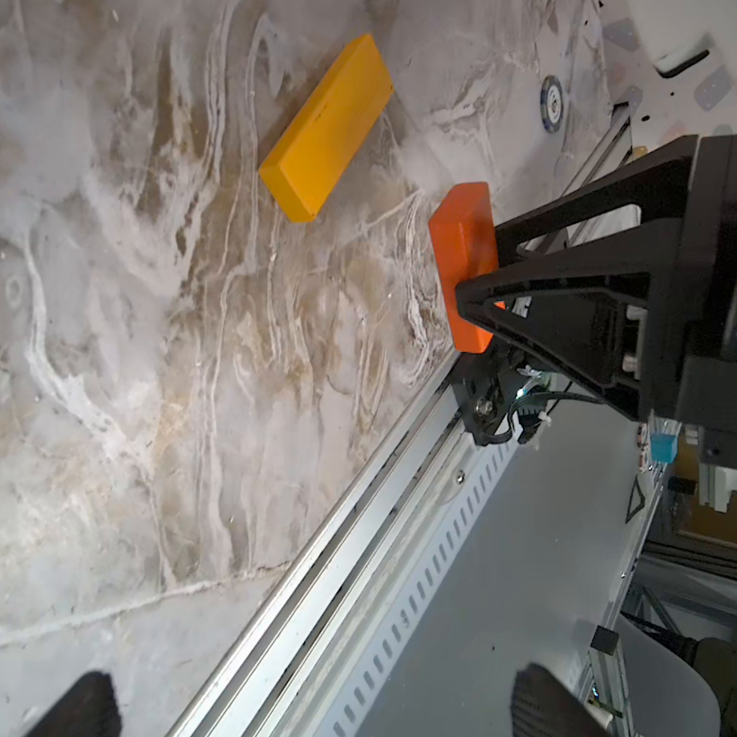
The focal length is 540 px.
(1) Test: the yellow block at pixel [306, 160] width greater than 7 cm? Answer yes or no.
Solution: No.
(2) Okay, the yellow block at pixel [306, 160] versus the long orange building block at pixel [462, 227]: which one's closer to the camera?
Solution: The long orange building block.
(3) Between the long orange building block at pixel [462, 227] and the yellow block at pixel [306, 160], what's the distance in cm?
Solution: 7.9 cm.
